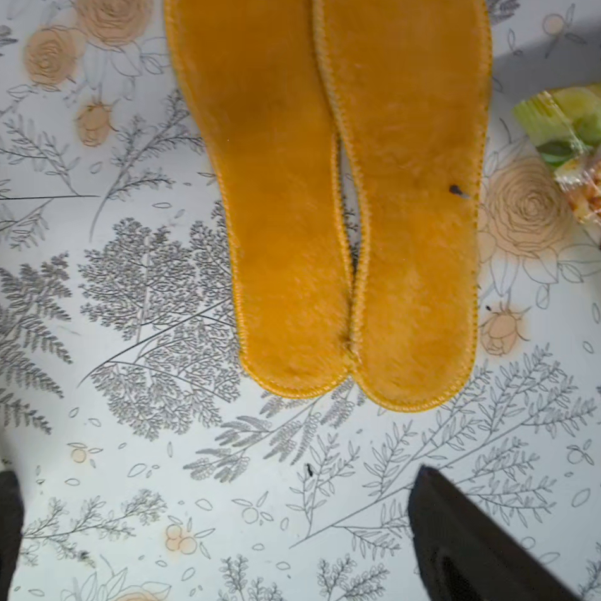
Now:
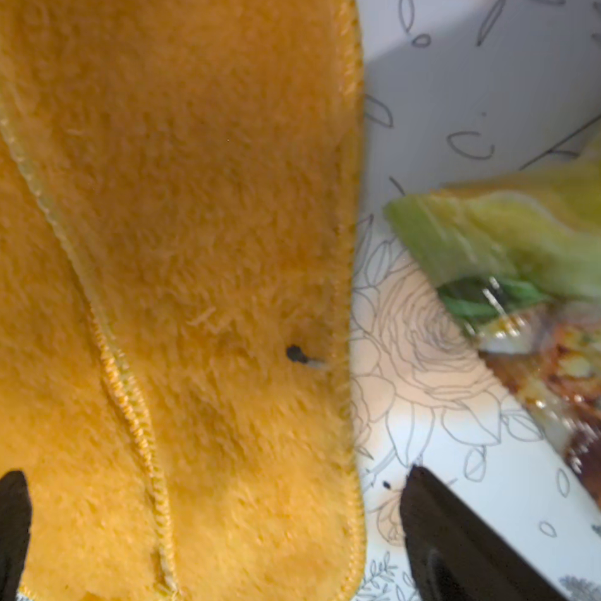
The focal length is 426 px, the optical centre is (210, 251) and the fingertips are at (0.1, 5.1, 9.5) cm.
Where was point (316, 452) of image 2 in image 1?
[459, 256]
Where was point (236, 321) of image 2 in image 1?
[423, 171]
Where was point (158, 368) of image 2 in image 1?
[378, 193]
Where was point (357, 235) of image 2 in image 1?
[480, 146]
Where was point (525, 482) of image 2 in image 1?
[573, 312]
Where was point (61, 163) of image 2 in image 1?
[348, 80]
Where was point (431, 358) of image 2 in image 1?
[518, 223]
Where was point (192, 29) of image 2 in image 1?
[414, 30]
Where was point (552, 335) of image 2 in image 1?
[591, 170]
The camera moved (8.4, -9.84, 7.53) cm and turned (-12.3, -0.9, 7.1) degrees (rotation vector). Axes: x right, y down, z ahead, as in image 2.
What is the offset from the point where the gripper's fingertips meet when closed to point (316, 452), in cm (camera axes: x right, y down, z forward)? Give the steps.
Match in image 1: (459, 256)
Lens distortion: small
With the camera's turn undone = (459, 256) rotated by (12.3, 0.9, -7.1) degrees = (468, 130)
Shift in y = 130 - 452 = -322 px
Pixels from centre = 130 - 251 = -121 px
Depth = (focal length × move down - pixels from centre × move ahead) / shift = (426 × (-9.84) - (-121) × 7.53) / (-322) = (-4191.84 - (-911.13)) / (-322) = -3280.71 / (-322) = 10.2 cm
Right of the camera ≈ 2.5 cm
Down from the camera ≈ 4.5 cm
Offset = (right, down, depth) - fingertips = (2.5, 4.5, 10.2) - (0.1, 5.1, 9.5) = (2.4, -0.6, 0.7) cm
Between the fingers? maybe
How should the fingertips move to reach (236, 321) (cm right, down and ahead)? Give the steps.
Match in image 1: (423, 171)
Lens distortion: small
With the camera's turn undone = (423, 171) rotated by (12.3, 0.9, -7.1) degrees = (429, 41)
Shift in y = 41 - 321 = -280 px
Pixels from centre = 41 - 251 = -210 px
Depth = (focal length × move down - pixels from centre × move ahead) / shift = (426 × (-9.84) - (-210) × 7.53) / (-280) = (-4191.84 - (-1581.3)) / (-280) = -2610.54 / (-280) = 9.3 cm
Right of the camera = (x - centre x) × depth / focal length = (236 - 210) × 9.3 / 426 = 0.6 cm
Down from the camera = (y - centre y) × depth / focal length = (321 - 251) × 9.3 / 426 = 1.5 cm
Offset = (right, down, depth) - fingertips = (0.6, 1.5, 9.3) - (0.1, 5.1, 9.5) = (0.5, -3.6, -0.2) cm
Between the fingers? no
